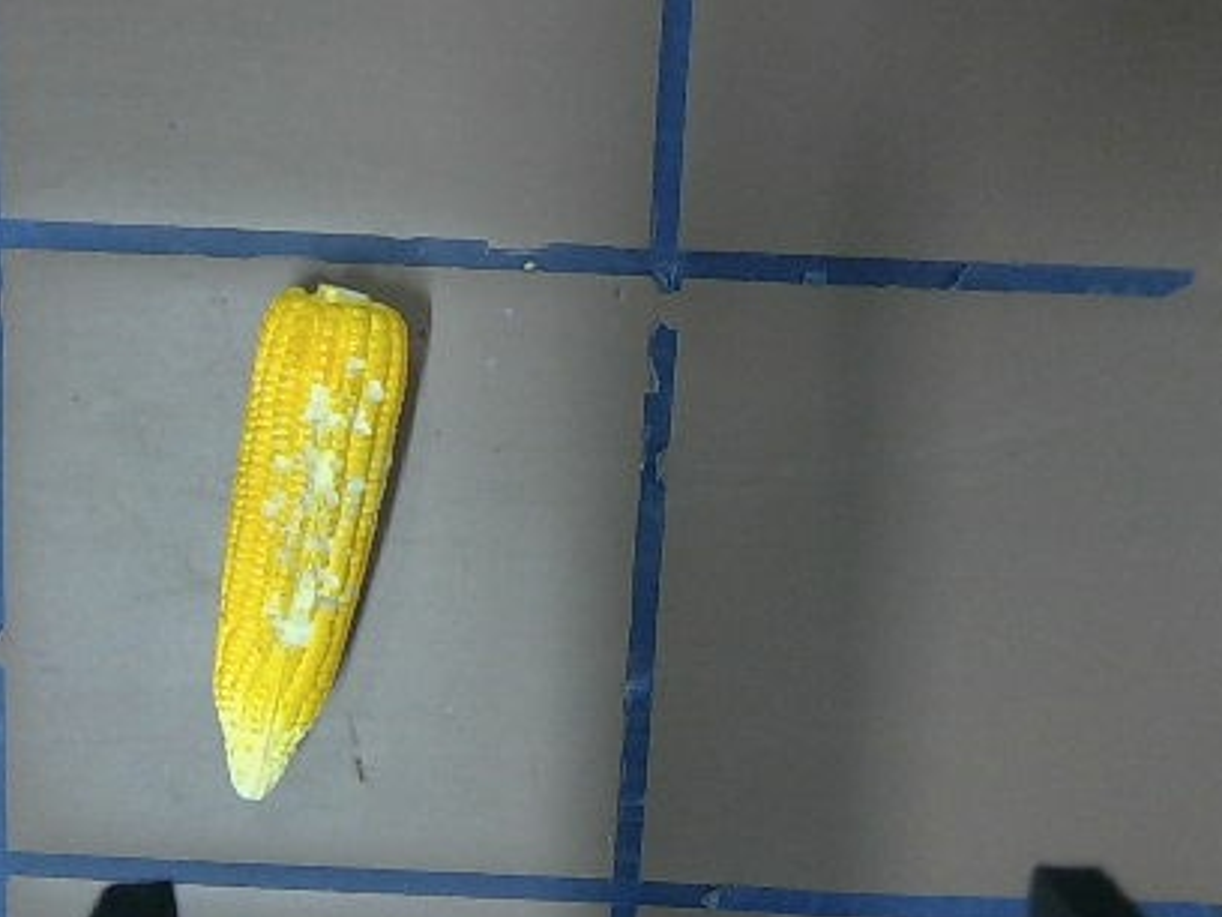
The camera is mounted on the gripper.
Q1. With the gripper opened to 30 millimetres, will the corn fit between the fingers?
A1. no

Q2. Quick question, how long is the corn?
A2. 182 millimetres

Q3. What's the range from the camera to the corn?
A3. 459 millimetres

